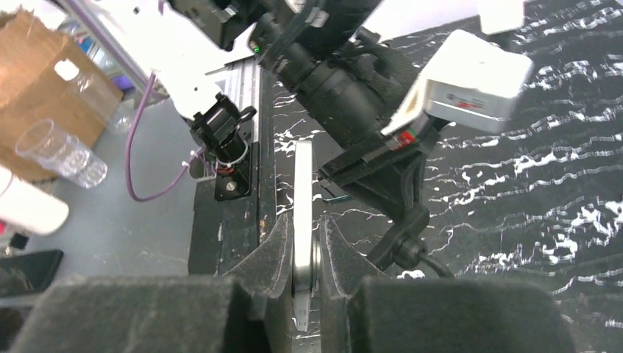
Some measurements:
point (101, 236) / the phone at (302, 184) distance:
636 mm
point (89, 179) depth (from camera):
686 mm
point (575, 184) to point (237, 76) straight line:
708 mm
far object point (334, 144) vs the phone at (302, 184):
Point (334, 144)
depth at point (237, 76):
796 mm
point (89, 179)–point (334, 144) distance:
539 mm
